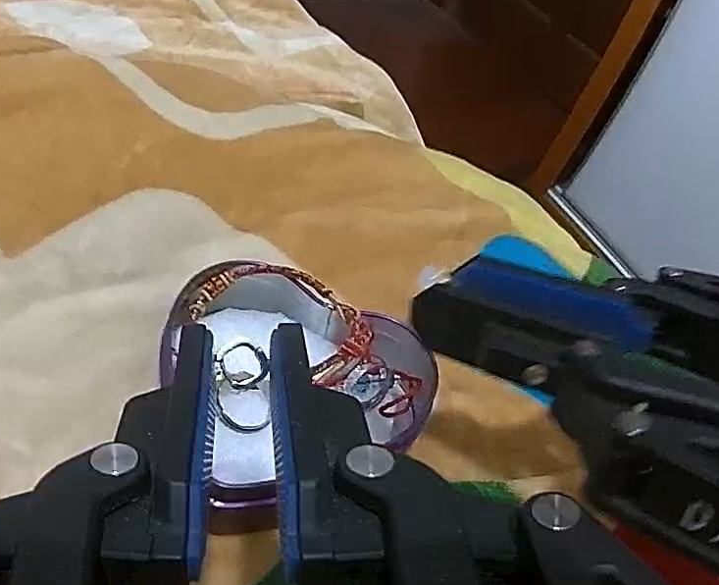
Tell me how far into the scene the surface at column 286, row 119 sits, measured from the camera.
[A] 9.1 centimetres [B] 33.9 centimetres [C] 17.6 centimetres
B
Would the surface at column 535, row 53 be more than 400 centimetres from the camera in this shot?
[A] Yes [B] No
B
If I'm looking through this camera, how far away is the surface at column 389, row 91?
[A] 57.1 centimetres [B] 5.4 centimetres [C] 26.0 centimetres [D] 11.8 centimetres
A
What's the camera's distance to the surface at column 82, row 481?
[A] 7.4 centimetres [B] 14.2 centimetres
A
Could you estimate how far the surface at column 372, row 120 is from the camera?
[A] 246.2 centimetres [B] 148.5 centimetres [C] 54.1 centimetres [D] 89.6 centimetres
C
